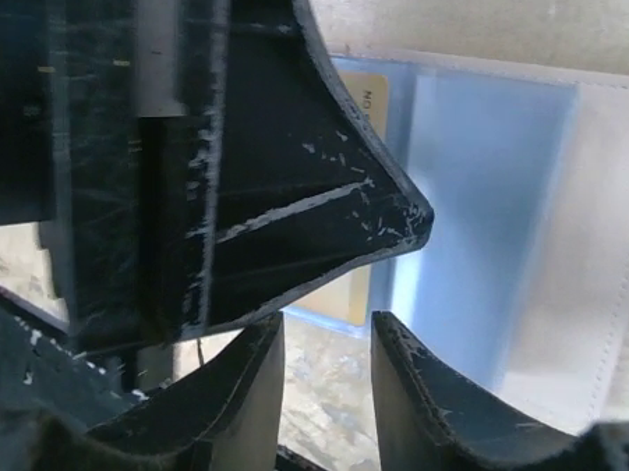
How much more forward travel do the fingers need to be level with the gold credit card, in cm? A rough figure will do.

5 centimeters

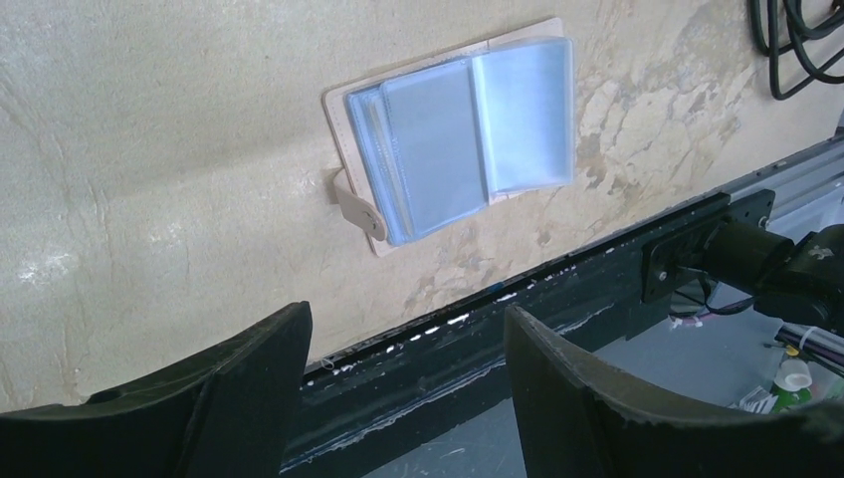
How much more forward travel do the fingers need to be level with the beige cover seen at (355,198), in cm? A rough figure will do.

8 centimeters

